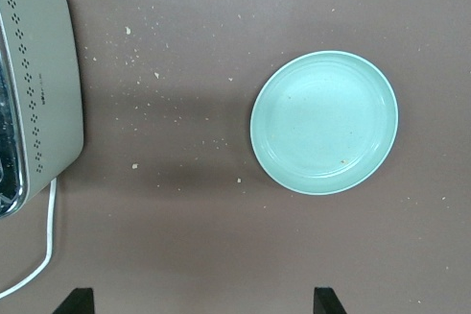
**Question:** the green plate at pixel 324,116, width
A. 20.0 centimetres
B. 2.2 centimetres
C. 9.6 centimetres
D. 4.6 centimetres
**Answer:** A. 20.0 centimetres

